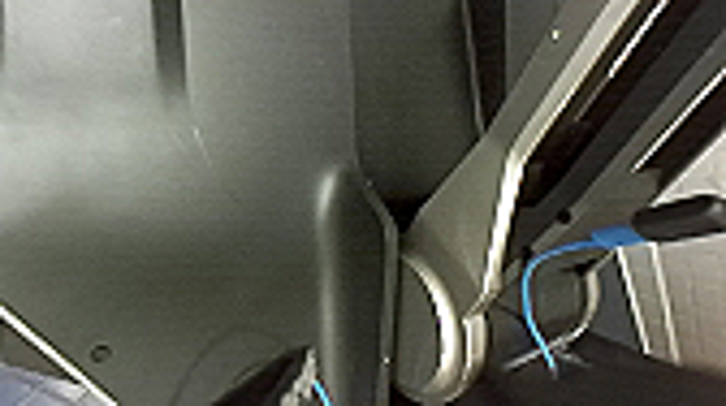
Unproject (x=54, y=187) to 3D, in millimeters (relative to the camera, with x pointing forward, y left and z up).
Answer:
(199, 158, 13)

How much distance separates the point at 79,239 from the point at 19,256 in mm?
26

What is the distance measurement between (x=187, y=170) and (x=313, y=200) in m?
0.09

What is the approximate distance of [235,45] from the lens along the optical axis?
0.25 meters

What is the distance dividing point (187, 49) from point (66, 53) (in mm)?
61

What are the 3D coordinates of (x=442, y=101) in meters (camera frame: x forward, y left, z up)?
(0.394, -0.086, 0.114)

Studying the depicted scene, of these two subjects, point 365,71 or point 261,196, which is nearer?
point 261,196

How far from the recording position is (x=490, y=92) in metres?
0.41

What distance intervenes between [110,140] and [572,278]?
0.33m

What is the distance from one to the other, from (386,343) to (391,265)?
5.9 centimetres

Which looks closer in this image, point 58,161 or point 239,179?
point 58,161

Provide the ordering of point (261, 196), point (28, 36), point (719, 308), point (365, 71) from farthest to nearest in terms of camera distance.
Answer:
1. point (719, 308)
2. point (365, 71)
3. point (261, 196)
4. point (28, 36)

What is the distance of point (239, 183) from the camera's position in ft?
0.83

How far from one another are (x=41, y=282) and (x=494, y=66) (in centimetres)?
41.7

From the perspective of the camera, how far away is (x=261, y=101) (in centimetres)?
25.8

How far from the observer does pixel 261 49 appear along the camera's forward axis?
257 mm

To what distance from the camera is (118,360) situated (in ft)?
0.72

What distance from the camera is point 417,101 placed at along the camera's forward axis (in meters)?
0.38

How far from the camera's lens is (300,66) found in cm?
27.2

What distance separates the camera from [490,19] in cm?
40.3

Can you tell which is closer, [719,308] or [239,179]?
[239,179]

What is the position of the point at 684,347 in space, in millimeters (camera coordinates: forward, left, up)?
(1521, -1292, -532)

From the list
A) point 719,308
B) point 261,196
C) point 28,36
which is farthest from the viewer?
point 719,308
